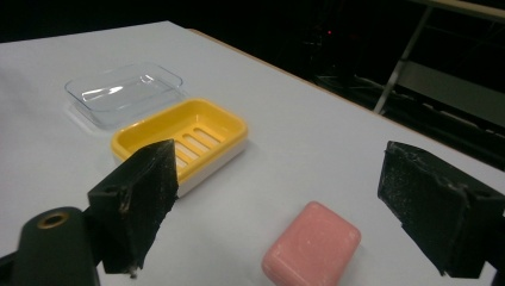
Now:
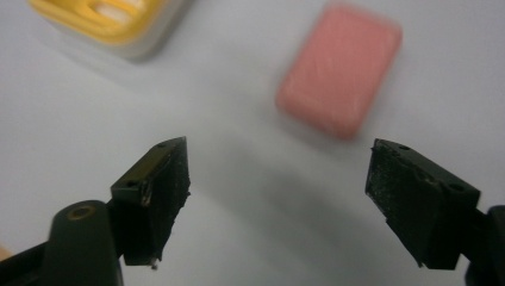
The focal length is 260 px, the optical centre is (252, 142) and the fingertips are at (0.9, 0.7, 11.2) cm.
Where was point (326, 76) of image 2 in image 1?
[304, 251]
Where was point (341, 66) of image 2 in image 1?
[316, 246]
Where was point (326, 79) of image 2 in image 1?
[304, 254]
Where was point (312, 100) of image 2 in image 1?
[292, 269]
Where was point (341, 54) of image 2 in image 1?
[316, 237]
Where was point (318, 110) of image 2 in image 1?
[296, 279]
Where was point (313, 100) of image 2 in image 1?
[293, 270]
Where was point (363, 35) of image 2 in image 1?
[333, 228]
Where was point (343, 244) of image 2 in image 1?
out of view
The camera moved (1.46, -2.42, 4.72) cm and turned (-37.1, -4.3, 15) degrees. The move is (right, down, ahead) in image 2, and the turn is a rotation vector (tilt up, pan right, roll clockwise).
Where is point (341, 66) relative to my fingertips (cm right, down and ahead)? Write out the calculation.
Same point in image 1: (316, 246)
Lens distortion: small, but there's too little parallax to triangulate reliably
Estimated depth ≈ 14.8 cm
Right of the camera = (x - centre x) * depth / focal length = (341 - 252) * 14.8 / 260 = 5.1 cm
Down from the camera = (y - centre y) * depth / focal length = (66 - 142) * 14.8 / 260 = -4.3 cm
From the fingertips = (right, down, depth) - fingertips = (5.1, -4.3, 14.8) - (0.9, 0.7, 11.2) = (4.2, -5.0, 3.6) cm
Would closing now pinch that exact spot? no
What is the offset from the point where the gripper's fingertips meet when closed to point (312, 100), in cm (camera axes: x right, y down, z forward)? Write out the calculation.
Same point in image 1: (292, 269)
Lens distortion: small
Corrected for the turn = (292, 269) rotated by (37.1, 4.3, -15) degrees = (317, 77)
Disparity in y = 77 - 100 = -23 px
Pixels from centre = 77 - 142 = -65 px
Depth = (focal length * move down - pixels from centre * move ahead) / disparity = (260 * (-2.42) - (-65) * 4.72) / (-23) = (-629.2 - (-306.8)) / (-23) = -322.4 / (-23) = 14.0 cm
Right of the camera = (x - centre x) * depth / focal length = (312 - 252) * 14.0 / 260 = 3.2 cm
Down from the camera = (y - centre y) * depth / focal length = (100 - 142) * 14.0 / 260 = -2.3 cm
From the fingertips = (right, down, depth) - fingertips = (3.2, -2.3, 14.0) - (0.9, 0.7, 11.2) = (2.3, -3.0, 2.8) cm
Would closing now pinch that exact spot? no
